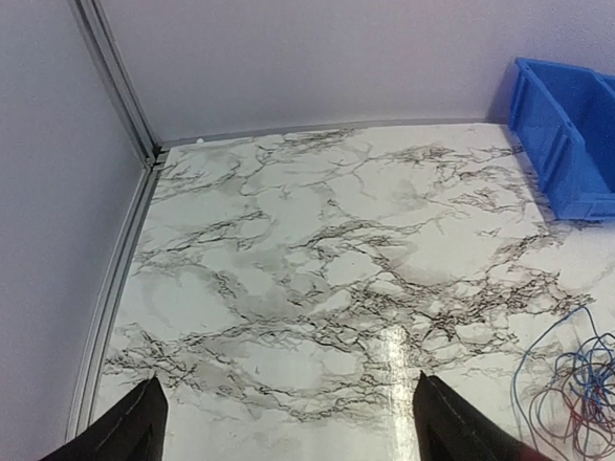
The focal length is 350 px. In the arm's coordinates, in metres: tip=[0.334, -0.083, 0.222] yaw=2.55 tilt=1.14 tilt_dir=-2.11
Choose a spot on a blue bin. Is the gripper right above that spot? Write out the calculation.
Blue bin: pixel (555, 117)
Spot straight below the gripper: (321, 443)
Offset right in the image ≈ 0.313 m
Offset up in the image ≈ 0.280 m
Image right, in the arm's axes = (cos(yaw), sin(yaw)) = (cos(2.55), sin(2.55)) = (-0.830, 0.558)
Image up, in the arm's axes = (-sin(yaw), cos(yaw)) = (-0.558, -0.830)
Move = offset right · image right + offset up · image up = 0.313 · (-0.830, 0.558) + 0.280 · (-0.558, -0.830) = (-0.416, -0.058) m
Target = tip + move = (0.334, -0.083) + (-0.416, -0.058) = (-0.082, -0.141) m
Distance to move = √((-0.416)² + (-0.058)²) = 0.420 m
Lined up (within 0.02 m)? 0.420 ≥ 0.02, so no
